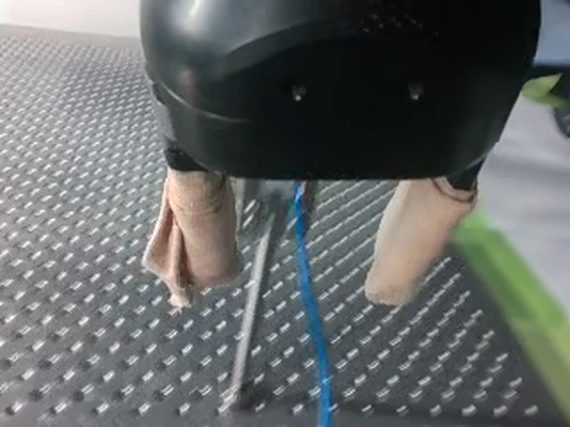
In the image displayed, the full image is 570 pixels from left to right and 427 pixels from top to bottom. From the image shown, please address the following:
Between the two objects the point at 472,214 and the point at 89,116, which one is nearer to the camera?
the point at 472,214

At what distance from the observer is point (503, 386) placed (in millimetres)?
324

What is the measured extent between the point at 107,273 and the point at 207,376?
0.355 feet

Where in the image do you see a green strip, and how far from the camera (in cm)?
(537, 338), 36.8 cm

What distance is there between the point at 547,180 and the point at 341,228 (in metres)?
0.306

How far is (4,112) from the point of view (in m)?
0.526

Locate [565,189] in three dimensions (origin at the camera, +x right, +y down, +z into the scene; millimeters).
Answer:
(307, -26, 600)

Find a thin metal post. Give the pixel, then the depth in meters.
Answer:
[252,312], 0.253 meters

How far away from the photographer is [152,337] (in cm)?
31.0

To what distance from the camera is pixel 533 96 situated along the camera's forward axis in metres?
0.889

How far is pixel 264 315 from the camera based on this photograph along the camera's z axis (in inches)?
13.47

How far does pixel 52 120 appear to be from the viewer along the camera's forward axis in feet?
1.738

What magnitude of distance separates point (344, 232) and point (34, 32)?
572 millimetres

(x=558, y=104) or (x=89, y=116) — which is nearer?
(x=89, y=116)

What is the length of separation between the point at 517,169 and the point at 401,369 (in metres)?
0.386

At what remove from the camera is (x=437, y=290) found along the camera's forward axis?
1.292 ft

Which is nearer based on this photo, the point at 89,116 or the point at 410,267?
the point at 410,267

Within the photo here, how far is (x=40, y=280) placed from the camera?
33.5cm

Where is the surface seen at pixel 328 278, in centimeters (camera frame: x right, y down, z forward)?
(3.1, 4.6, 38.4)
